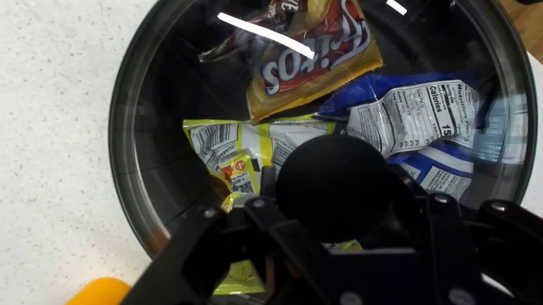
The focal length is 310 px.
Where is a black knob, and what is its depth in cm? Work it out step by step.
Location: (333, 186)
Edge pixels: (291, 153), (381, 218)
Span in the image = √((381 − 291)² + (218 − 153)²) = 111 px
Physical span ≈ 5.3 cm
Distance from the camera = focal length × physical span / span in the image = 310 × 5.3 / 111 = 14.8 cm
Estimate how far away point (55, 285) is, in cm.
30.6
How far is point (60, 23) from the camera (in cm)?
25.5
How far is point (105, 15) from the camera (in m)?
0.255
